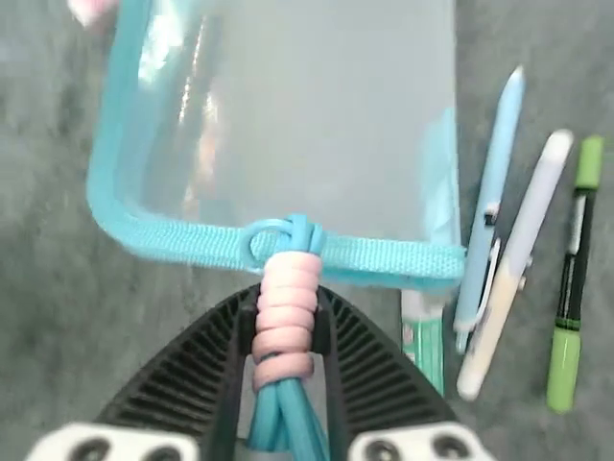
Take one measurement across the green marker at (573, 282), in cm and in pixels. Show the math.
Real size ≈ 14.3 cm
Opposite edges: (558, 412), (590, 137)
Apparent size = √((590 − 558)² + (412 − 137)²) = 277 px
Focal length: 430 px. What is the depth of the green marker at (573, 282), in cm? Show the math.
Depth = focal length × real size / apparent size = 430 × 14.3 / 277 = 22.2 cm
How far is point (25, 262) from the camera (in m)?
0.223
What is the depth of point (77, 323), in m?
0.223
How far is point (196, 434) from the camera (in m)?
0.079
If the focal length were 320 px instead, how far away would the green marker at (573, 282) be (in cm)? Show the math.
Depth = focal length × real size / apparent size = 320 × 14.3 / 277 = 16.5 cm
